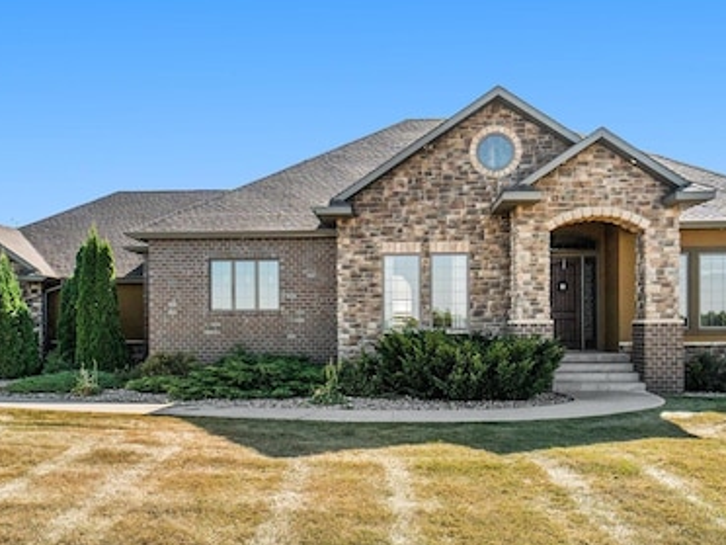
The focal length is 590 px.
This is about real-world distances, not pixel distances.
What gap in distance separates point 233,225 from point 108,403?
5.66 metres

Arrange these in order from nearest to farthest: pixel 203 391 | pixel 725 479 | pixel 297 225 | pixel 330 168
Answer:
1. pixel 725 479
2. pixel 203 391
3. pixel 297 225
4. pixel 330 168

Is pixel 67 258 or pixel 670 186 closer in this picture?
pixel 670 186

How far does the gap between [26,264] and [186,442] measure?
1265 centimetres

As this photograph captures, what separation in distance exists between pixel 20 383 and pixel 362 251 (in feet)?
27.8

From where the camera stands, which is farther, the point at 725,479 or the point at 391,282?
the point at 391,282

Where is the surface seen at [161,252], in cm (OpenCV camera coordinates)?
(-532, -48, 1556)

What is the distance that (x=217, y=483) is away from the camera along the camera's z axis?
6.03 meters

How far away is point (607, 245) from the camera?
14.9m

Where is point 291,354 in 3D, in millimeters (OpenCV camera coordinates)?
(-1869, 2170, 15271)

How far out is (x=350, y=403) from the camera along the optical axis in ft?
37.1

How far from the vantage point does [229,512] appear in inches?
203

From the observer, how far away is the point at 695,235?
14.6 meters

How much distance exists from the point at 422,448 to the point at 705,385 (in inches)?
358

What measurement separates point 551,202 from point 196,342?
9494 millimetres

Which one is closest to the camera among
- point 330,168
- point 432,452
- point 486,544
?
point 486,544

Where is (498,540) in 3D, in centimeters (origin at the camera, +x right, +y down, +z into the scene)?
(109, 214, 454)

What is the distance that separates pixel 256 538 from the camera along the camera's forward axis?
4582mm

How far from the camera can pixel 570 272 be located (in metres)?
15.6

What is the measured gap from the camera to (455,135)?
1416cm

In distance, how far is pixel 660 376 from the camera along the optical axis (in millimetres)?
12796

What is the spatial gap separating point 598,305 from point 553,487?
408 inches

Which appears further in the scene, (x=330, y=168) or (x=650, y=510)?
(x=330, y=168)
